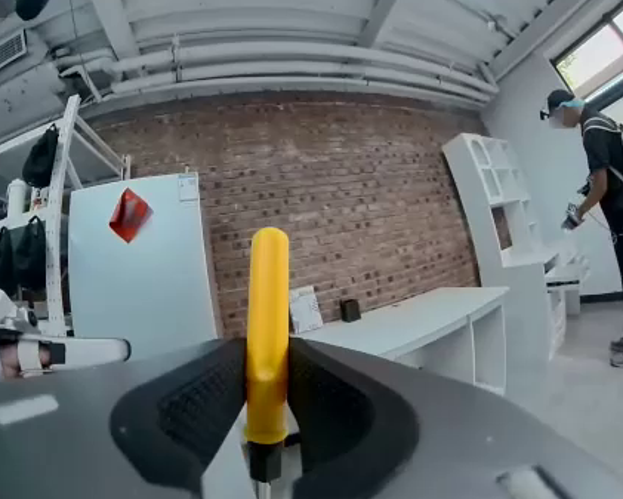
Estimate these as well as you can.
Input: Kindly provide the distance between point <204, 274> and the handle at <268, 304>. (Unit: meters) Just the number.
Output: 0.673
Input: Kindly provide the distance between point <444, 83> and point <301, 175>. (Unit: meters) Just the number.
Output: 1.848
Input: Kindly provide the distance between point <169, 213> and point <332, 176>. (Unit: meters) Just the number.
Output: 1.204
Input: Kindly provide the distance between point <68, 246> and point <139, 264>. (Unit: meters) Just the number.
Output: 0.314
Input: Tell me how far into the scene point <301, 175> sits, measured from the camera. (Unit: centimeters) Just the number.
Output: 153.1
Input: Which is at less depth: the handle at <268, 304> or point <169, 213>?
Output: handle at <268, 304>
